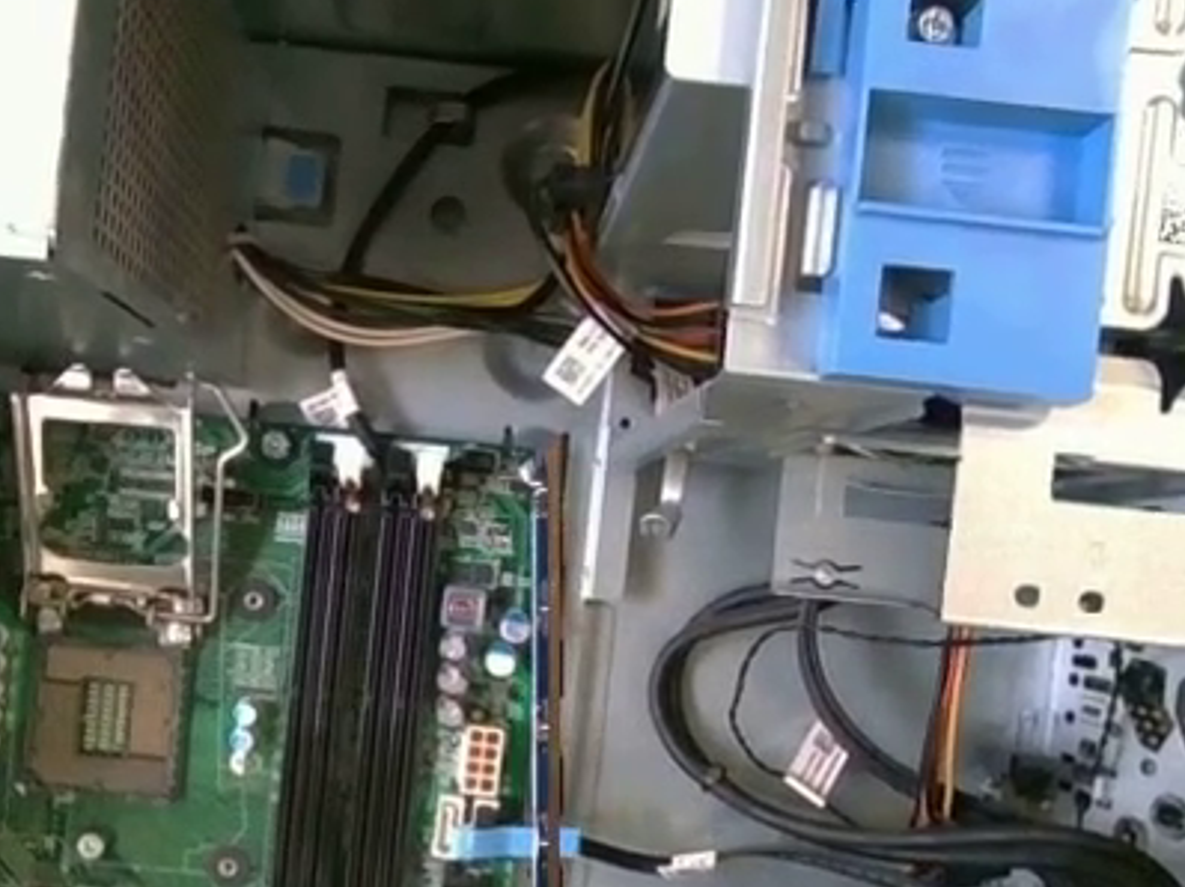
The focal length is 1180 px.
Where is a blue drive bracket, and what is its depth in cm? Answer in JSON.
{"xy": [972, 31], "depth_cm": 17.1}
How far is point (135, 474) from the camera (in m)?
0.33
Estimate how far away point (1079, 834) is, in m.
0.28
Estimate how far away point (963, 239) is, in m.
0.17
